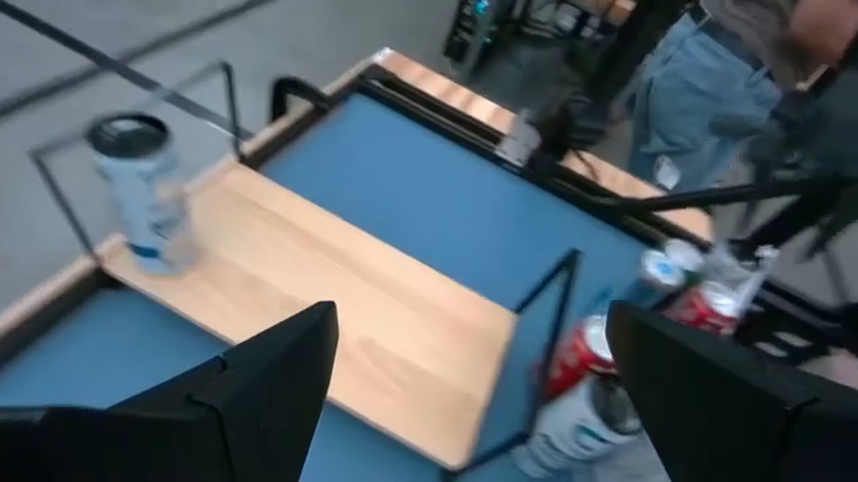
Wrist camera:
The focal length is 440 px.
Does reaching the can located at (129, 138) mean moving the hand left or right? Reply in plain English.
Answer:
Left, no doubt.
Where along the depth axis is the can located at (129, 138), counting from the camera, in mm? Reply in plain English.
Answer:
It's roughly 330 millimeters from the lens.
